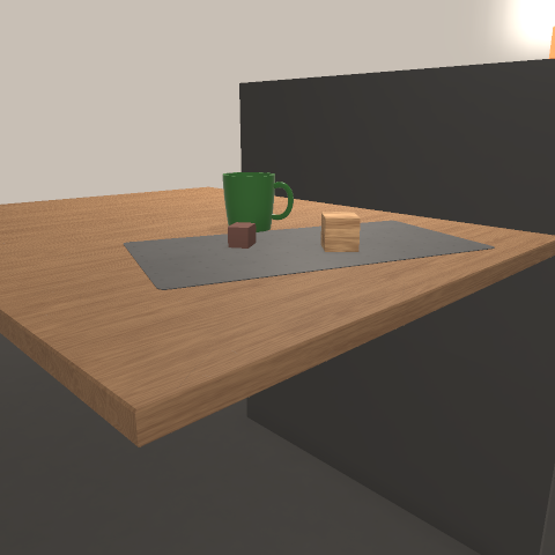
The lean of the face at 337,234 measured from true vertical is 0°.
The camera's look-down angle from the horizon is 16°.
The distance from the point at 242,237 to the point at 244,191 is 129 millimetres.
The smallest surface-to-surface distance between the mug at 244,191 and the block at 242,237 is 73 millimetres.
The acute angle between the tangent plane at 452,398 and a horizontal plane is 90°.
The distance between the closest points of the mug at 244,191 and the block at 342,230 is 122 millimetres.
